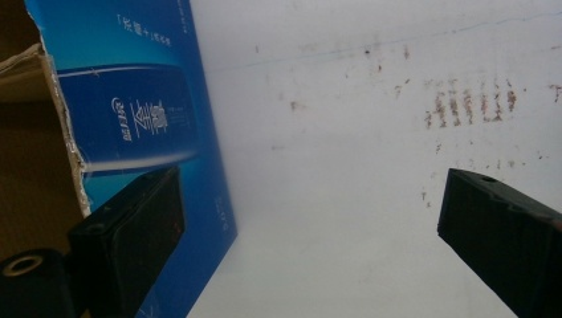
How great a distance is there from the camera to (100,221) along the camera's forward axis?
0.065 meters

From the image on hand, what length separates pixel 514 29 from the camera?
0.226 metres

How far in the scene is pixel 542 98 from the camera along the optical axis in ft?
0.766

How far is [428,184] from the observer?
0.849 feet

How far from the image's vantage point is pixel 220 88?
26.3 centimetres

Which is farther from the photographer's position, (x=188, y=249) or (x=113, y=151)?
(x=188, y=249)

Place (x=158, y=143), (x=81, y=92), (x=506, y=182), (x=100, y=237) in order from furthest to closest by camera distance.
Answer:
1. (x=506, y=182)
2. (x=158, y=143)
3. (x=81, y=92)
4. (x=100, y=237)

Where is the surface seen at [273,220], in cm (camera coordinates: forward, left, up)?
(28.4, 0.6, -6.1)

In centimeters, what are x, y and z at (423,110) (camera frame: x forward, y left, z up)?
(24.6, -12.4, 4.2)

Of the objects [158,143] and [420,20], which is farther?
[420,20]

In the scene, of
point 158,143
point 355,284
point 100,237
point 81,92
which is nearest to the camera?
point 100,237

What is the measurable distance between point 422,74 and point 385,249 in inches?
6.45

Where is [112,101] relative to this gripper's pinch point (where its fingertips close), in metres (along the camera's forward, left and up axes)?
(0.022, 0.090, 0.034)

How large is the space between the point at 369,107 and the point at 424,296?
0.638ft

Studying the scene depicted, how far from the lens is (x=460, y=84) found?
0.782 feet

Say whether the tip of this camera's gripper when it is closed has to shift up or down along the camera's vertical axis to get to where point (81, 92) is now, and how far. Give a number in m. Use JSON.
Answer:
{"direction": "up", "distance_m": 0.034}

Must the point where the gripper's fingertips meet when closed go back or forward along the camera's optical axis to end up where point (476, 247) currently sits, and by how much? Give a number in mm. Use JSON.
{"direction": "back", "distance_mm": 32}

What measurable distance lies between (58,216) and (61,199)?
0.012m

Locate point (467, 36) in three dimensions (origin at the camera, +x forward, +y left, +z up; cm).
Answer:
(23.1, -15.2, 9.9)

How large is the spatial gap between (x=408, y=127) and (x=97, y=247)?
0.814ft

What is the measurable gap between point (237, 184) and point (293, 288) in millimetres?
123

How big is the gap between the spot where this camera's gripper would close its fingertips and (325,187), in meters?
0.163

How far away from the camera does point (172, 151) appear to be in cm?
18.6

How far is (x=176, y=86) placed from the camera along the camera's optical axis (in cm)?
20.3

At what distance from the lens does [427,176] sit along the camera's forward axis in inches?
10.14

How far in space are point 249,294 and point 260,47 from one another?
0.817 ft

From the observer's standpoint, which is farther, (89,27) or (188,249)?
(188,249)
